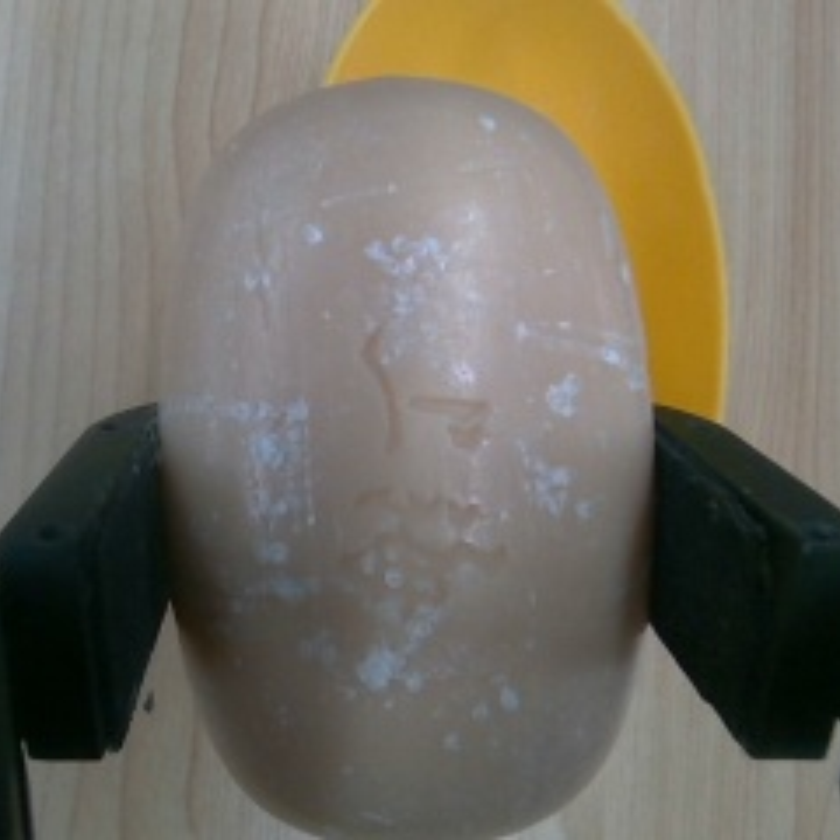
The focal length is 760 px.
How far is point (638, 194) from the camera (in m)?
0.137
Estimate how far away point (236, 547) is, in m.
0.077
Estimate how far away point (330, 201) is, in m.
0.076
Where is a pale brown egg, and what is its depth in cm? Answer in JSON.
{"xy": [407, 428], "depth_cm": 7.2}
